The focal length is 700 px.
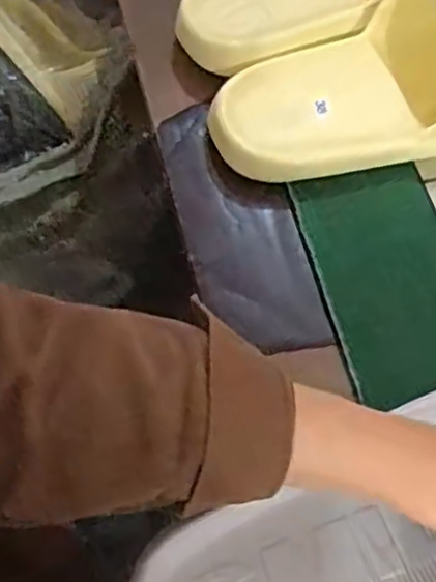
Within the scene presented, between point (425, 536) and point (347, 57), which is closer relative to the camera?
point (425, 536)

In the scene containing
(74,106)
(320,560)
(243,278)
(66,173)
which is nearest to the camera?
(320,560)

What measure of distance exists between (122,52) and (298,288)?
361 millimetres

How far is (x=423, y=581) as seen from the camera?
0.348 metres

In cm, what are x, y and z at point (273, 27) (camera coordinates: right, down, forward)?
(3.6, -17.2, 45.4)

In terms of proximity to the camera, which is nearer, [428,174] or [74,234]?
[428,174]

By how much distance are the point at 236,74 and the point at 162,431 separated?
25.0 centimetres

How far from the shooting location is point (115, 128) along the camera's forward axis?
657 millimetres

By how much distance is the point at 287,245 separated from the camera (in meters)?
0.428

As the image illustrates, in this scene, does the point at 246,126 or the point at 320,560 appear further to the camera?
the point at 246,126

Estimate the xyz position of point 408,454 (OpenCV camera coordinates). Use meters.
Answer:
(0.078, 0.067, 0.300)

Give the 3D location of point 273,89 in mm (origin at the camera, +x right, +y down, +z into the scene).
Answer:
(35, -129, 446)

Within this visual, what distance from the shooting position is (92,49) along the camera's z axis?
78.8 centimetres

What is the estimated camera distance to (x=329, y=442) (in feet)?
0.978

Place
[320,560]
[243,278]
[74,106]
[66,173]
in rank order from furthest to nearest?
1. [74,106]
2. [66,173]
3. [243,278]
4. [320,560]

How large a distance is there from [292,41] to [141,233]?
1.007 feet

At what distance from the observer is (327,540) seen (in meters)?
0.353

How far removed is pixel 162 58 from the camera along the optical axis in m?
0.649

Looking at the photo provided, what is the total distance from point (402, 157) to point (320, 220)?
6.5 cm

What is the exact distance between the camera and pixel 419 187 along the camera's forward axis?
17.49 inches

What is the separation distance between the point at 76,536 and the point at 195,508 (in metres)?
0.116

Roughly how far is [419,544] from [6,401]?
0.701 ft

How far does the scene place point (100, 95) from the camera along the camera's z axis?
67.4 centimetres
